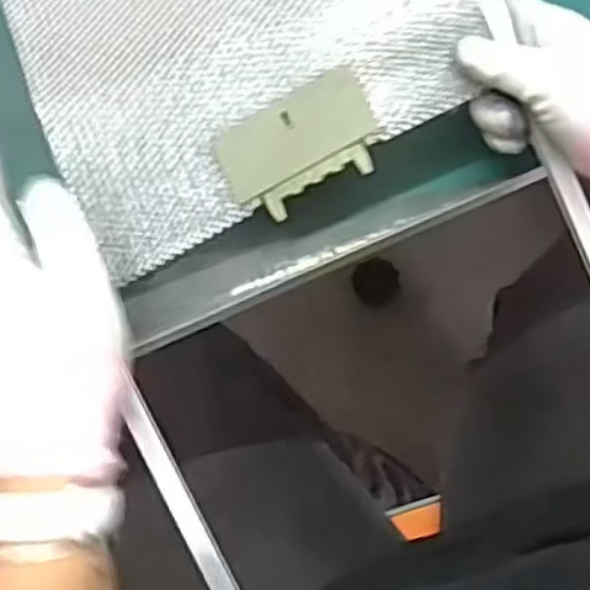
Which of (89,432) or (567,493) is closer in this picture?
(89,432)

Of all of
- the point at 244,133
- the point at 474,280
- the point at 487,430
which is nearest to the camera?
the point at 244,133

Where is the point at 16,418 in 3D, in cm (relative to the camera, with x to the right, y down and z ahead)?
(-12.4, 5.5, 41.3)

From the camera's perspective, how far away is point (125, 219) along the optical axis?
47.8 centimetres

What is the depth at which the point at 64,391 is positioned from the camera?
0.406 m

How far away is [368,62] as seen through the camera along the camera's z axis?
0.452 metres

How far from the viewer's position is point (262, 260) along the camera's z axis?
500 millimetres

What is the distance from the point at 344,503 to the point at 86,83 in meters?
0.316

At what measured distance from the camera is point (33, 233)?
406 mm

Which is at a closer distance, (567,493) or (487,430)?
(567,493)

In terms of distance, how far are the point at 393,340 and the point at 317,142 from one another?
0.607 metres

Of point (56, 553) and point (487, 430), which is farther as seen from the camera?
point (487, 430)

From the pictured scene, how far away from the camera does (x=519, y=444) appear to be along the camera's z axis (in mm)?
649

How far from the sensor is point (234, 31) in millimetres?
483

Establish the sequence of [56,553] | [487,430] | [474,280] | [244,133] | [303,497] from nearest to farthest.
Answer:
[56,553] < [244,133] < [303,497] < [487,430] < [474,280]

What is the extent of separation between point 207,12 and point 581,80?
0.700ft

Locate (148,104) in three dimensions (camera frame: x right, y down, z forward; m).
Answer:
(-0.080, -0.106, 0.490)

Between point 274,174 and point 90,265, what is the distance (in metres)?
0.108

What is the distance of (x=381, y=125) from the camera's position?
44.8 cm

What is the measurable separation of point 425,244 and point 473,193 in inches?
26.37

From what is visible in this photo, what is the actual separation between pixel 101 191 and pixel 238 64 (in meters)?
0.101

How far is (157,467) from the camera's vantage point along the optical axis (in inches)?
18.73

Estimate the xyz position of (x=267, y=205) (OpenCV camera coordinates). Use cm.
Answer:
(-1.3, -4.8, 46.0)
